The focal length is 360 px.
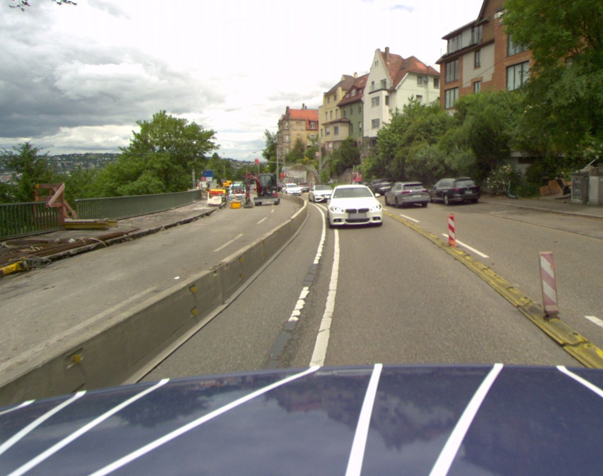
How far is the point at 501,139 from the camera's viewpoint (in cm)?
1810

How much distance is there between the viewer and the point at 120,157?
38.0m

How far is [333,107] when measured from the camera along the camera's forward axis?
235 feet

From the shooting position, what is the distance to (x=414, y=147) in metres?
30.8

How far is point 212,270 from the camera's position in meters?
7.91

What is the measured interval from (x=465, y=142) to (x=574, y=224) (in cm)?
1641

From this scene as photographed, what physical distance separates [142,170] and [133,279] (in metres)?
31.1

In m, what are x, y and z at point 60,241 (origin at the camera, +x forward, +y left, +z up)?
(13.01, 7.12, 0.03)

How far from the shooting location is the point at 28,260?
382 inches

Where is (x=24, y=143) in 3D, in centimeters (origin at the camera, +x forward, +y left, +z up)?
(3521, 2263, 830)

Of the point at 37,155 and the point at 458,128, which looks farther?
the point at 37,155

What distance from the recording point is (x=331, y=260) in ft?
25.8

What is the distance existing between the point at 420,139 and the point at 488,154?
1421cm

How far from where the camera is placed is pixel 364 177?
42.5 metres

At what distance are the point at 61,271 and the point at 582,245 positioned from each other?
11.6 metres

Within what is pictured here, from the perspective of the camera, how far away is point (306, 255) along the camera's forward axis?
868cm

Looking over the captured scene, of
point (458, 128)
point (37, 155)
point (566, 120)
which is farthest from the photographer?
point (37, 155)

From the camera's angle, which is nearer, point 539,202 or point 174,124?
point 539,202

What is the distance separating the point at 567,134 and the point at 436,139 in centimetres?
1932

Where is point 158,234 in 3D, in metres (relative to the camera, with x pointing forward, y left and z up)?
(15.31, 5.20, 0.24)

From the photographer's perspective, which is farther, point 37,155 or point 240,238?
point 37,155

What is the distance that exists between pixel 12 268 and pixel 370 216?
8.32 metres

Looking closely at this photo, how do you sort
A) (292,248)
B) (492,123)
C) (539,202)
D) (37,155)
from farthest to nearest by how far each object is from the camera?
1. (37,155)
2. (492,123)
3. (539,202)
4. (292,248)
